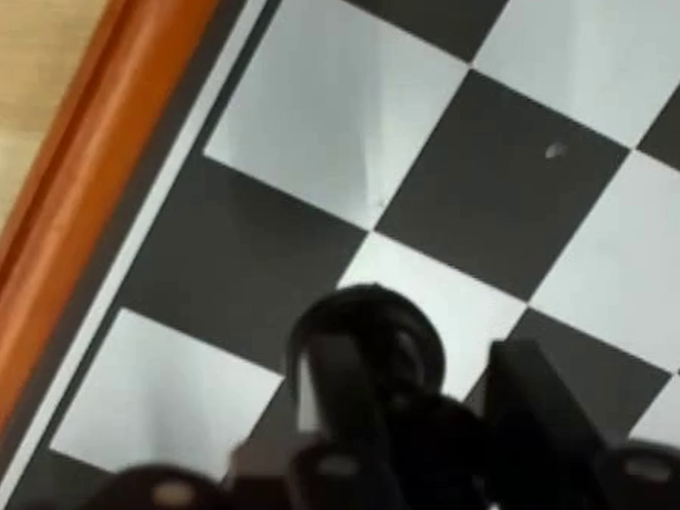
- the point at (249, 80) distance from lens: 22.5 cm
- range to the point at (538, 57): 22.8 cm
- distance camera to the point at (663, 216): 24.3 cm
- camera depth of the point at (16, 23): 23.3 cm
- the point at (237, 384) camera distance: 24.9 cm
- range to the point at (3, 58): 23.5 cm
